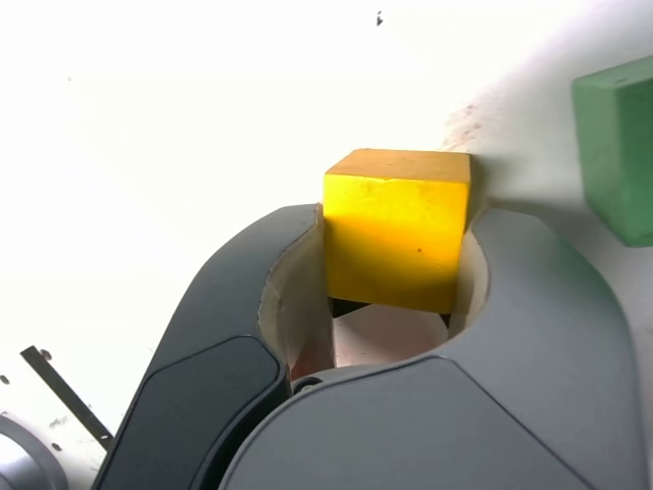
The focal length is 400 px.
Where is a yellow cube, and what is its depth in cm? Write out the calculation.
Pixel: (395, 204)
Opposite edges: (325, 219), (462, 234)
Apparent span = √((462 − 325)² + (234 − 219)²) = 138 px
Physical span ≈ 3.8 cm
Distance = focal length × physical span ÷ apparent span = 400 × 3.8 ÷ 138 = 11.0 cm
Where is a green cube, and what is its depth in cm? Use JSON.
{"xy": [613, 99], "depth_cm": 8.8}
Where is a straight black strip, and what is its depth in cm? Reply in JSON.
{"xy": [31, 354], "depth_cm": 26.7}
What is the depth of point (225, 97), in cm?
15.4
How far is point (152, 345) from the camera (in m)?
0.226
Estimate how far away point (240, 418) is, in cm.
6.2
